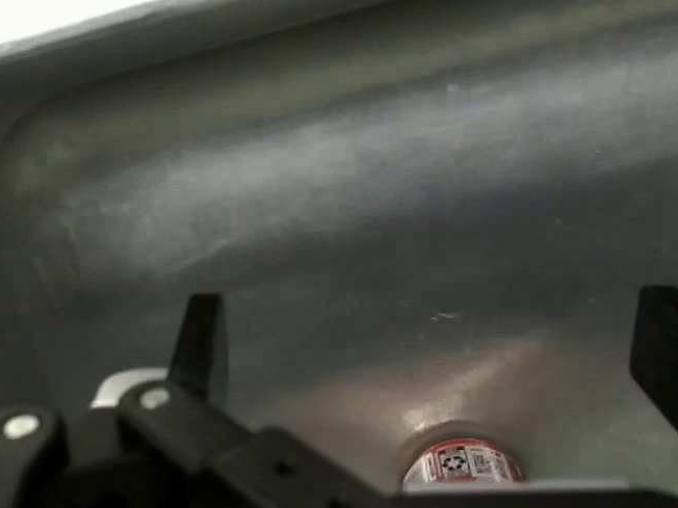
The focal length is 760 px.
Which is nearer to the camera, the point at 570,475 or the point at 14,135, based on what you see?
the point at 14,135

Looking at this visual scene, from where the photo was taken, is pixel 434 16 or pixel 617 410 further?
pixel 617 410

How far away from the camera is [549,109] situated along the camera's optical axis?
298 millimetres

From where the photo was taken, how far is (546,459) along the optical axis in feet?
1.12

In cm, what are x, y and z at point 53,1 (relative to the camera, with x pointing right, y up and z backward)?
(-6.8, 6.1, -17.7)

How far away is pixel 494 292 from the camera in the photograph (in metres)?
0.32

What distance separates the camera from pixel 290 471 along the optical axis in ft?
0.30

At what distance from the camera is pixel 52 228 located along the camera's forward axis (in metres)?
0.30

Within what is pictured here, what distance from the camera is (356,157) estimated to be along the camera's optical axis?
0.995 feet

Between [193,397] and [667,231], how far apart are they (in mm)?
247

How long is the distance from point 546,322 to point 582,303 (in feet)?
0.05

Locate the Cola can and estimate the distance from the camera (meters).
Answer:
[461, 459], 0.327 meters

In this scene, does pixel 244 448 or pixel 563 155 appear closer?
pixel 244 448

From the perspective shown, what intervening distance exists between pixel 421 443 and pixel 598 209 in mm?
123

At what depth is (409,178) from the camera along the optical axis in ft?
1.00

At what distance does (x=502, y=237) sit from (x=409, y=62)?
0.260 ft

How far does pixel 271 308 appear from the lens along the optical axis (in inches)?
12.56

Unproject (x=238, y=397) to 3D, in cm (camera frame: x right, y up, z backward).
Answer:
(-4.4, -6.2, -32.9)
